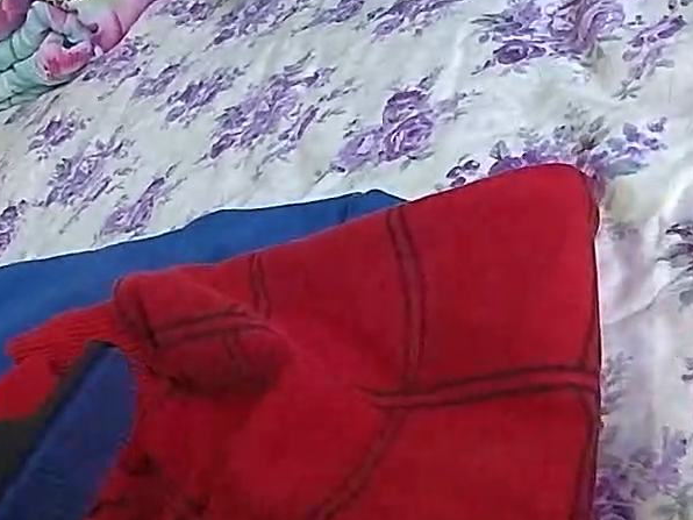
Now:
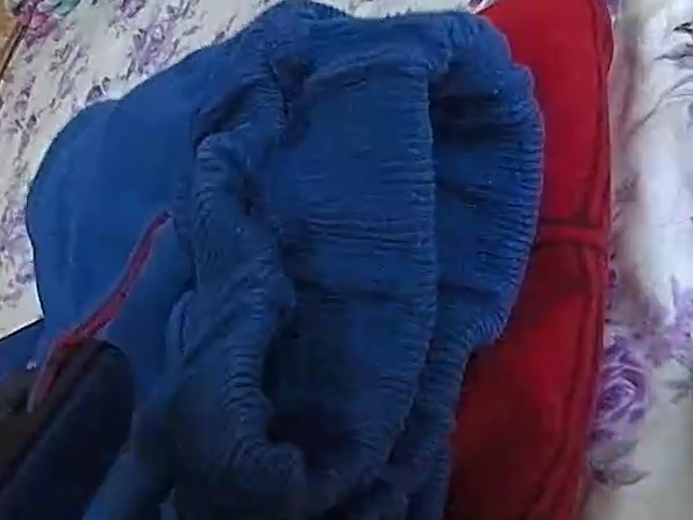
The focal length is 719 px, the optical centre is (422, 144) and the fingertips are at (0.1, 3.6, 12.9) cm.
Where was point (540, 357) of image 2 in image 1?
[543, 485]
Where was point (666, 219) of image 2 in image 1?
[660, 381]
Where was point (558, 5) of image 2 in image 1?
[552, 183]
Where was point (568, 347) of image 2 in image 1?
[569, 478]
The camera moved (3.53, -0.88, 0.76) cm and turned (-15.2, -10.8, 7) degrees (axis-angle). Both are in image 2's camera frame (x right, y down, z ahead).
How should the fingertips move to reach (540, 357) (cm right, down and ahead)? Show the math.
Same point in image 1: (543, 485)
Lens distortion: too large to triangulate
Depth by eye ≈ 11.3 cm
Right of the camera ≈ 1.9 cm
Down from the camera ≈ 3.5 cm
From the fingertips = (right, down, depth) - fingertips = (1.9, 3.5, 11.3) - (0.1, 3.6, 12.9) = (1.8, -0.1, -1.6) cm
If I closed now, would that point be between the fingertips? yes
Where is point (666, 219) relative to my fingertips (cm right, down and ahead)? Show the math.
Same point in image 1: (660, 381)
Lens distortion: too large to triangulate
Depth by eye ≈ 12.8 cm
Right of the camera ≈ 4.5 cm
Down from the camera ≈ 1.4 cm
From the fingertips = (right, down, depth) - fingertips = (4.5, 1.4, 12.8) - (0.1, 3.6, 12.9) = (4.4, -2.2, -0.1) cm
If I closed now, would that point be between the fingertips? no
